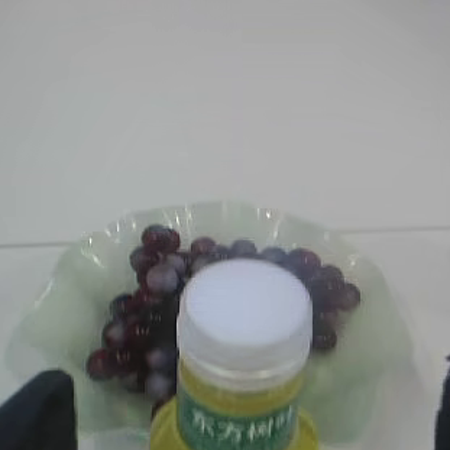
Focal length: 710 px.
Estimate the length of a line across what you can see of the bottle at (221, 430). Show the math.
Actual size ≈ 5.8 cm
Edges: (151, 430), (314, 430)
Apparent size = 314 - 151 = 163 px
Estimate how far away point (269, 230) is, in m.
0.494
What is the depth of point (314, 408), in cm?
42.3
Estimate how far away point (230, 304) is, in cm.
20.8
